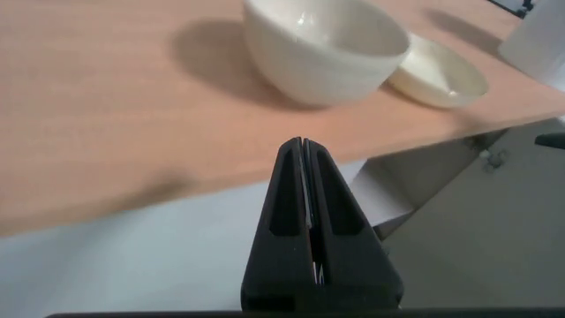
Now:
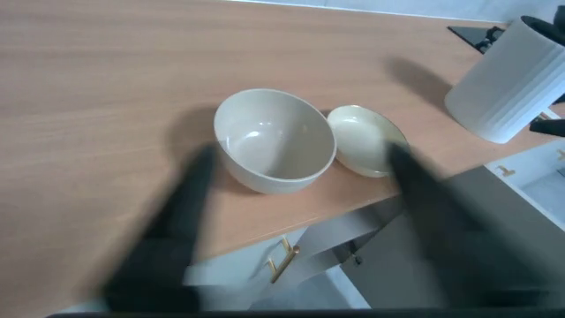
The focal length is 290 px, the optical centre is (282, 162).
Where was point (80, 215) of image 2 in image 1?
[55, 110]
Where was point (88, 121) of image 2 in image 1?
[78, 22]
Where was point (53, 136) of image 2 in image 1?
[28, 30]
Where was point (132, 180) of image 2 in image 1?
[133, 81]
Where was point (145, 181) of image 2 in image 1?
[150, 84]
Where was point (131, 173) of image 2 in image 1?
[132, 74]
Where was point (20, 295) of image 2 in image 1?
out of view
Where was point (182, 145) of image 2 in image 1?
[199, 55]
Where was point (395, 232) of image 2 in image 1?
[438, 211]
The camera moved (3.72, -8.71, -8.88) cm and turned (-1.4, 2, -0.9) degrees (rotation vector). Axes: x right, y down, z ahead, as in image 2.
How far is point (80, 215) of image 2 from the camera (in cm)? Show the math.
Match in image 1: (55, 110)
Lens distortion: small
Corrected for the turn = (55, 110) rotated by (1.4, -2, 0.9) degrees = (38, 97)
Parallax in y = 97 - 215 = -118 px
Pixels from centre = 97 - 162 = -65 px
Depth = (focal length * move down - pixels from centre * move ahead) / parallax = (290 * (-8.71) - (-65) * (-8.88)) / (-118) = (-2525.9 - 577.2) / (-118) = -3103.1 / (-118) = 26.3 cm
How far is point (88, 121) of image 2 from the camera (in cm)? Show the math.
Match in image 1: (78, 22)
Lens distortion: small
Corrected for the turn = (78, 22) rotated by (1.4, -2, 0.9) degrees = (62, 6)
Parallax in y = 6 - 121 = -115 px
Pixels from centre = 6 - 162 = -156 px
Depth = (focal length * move down - pixels from centre * move ahead) / parallax = (290 * (-8.71) - (-156) * (-8.88)) / (-115) = (-2525.9 - 1385.28) / (-115) = -3911.18 / (-115) = 34.0 cm
